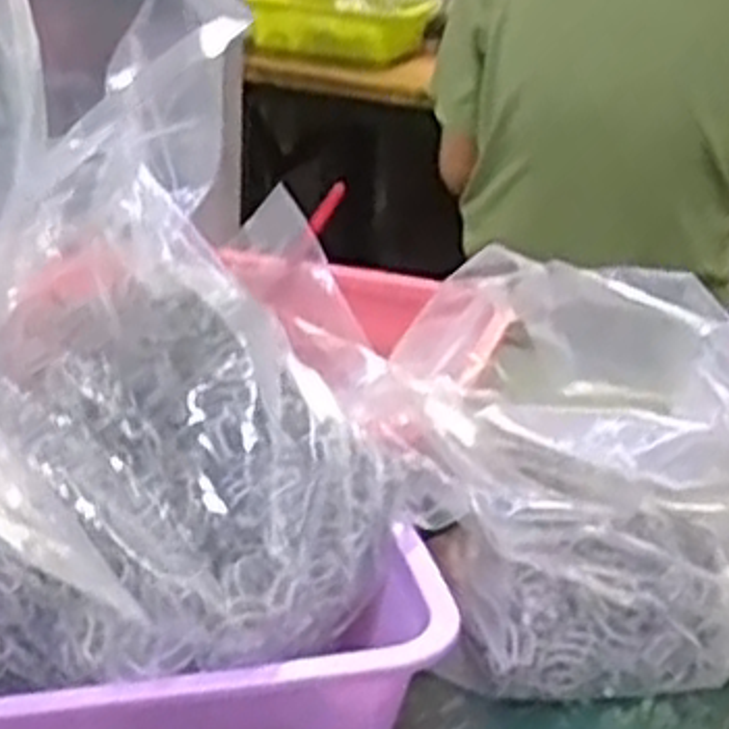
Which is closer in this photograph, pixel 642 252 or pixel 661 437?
pixel 661 437

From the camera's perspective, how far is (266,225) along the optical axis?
32.68 inches

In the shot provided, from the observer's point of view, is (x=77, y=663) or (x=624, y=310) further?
(x=624, y=310)

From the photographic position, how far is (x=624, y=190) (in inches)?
49.29

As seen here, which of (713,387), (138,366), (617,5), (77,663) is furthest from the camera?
(617,5)

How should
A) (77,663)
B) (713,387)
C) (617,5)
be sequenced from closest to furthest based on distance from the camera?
(77,663), (713,387), (617,5)

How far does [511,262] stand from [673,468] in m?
0.14

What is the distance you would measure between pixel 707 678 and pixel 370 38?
124.3 cm

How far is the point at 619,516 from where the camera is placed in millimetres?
600

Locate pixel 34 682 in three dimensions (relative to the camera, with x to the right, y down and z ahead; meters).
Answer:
(-0.133, 0.128, 0.510)

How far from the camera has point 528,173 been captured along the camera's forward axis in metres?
1.28

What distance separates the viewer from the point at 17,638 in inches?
19.93

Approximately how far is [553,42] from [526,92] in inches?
2.20

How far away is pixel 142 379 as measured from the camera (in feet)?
1.78

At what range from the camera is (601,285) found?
646 mm

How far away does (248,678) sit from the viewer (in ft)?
1.56

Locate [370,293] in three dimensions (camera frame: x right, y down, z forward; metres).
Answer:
(0.004, -0.042, 0.781)

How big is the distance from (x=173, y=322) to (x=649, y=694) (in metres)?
0.27

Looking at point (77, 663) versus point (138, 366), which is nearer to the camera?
point (77, 663)

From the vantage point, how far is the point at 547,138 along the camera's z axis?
1259 millimetres

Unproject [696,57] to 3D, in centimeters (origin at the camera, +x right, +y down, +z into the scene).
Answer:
(29.0, -26.8, 116.0)

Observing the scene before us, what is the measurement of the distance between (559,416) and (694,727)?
14.9cm

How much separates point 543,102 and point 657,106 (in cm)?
11.0
